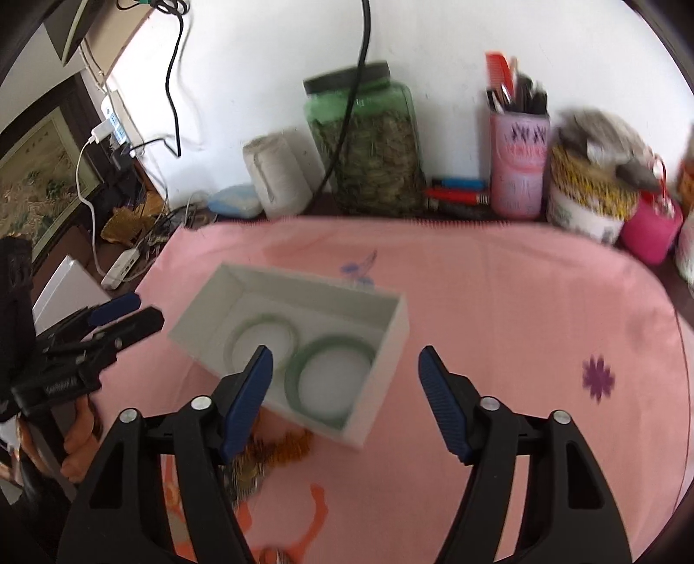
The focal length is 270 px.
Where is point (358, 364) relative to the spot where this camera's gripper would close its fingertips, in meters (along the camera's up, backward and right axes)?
(-0.022, -0.060, 0.009)

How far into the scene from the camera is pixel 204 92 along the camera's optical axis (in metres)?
0.29

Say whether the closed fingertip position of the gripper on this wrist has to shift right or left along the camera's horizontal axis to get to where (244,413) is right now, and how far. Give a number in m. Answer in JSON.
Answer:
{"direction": "left", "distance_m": 0.034}

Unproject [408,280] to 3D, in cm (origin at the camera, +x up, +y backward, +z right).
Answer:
(0.4, -22.4, 5.4)

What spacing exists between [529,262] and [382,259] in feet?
0.45

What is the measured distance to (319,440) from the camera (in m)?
0.16

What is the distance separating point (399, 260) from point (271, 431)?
0.18 m

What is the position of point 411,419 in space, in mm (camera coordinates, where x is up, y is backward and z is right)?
(-86, -151, 43)

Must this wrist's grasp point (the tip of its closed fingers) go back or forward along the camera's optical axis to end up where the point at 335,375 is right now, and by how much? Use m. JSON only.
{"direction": "forward", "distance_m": 0.058}

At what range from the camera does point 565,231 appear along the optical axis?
0.608ft

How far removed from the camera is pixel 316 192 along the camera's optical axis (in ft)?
1.25

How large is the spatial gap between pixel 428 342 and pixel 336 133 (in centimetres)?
20.1

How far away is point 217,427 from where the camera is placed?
63 mm

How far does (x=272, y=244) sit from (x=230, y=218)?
8.15 inches

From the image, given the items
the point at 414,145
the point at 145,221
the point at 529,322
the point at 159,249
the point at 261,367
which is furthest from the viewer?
the point at 145,221

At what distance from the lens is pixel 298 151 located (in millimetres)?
345

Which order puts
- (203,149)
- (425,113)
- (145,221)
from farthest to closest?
(145,221) > (203,149) > (425,113)

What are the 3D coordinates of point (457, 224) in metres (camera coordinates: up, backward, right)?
(0.058, -0.238, 0.109)

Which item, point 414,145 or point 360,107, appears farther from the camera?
point 414,145

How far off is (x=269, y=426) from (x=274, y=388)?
3.2 centimetres

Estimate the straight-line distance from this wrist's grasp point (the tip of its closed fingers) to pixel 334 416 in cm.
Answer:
6.6

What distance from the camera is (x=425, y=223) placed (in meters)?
0.24

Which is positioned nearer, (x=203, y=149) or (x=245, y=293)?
(x=245, y=293)

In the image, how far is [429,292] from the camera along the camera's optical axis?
8.28 inches

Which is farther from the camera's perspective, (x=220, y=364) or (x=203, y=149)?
(x=203, y=149)

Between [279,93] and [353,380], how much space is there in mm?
343

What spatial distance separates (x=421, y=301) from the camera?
20.7 cm
